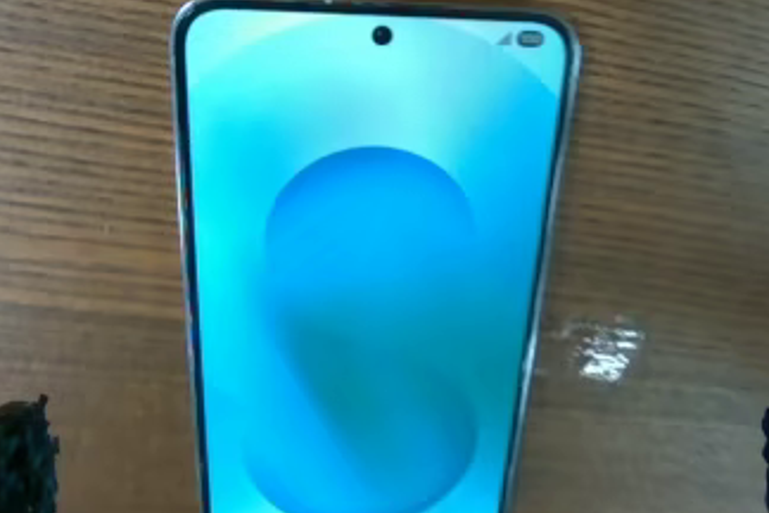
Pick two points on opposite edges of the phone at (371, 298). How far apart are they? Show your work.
Actual span ~ 7.0 cm
Endpoints: (188, 293), (536, 303)
Span in pixels = sqrt((536 - 188)**2 + (303 - 293)**2) = 348 px
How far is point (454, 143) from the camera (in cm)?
14.3
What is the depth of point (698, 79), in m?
0.155
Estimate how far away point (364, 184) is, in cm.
14.3
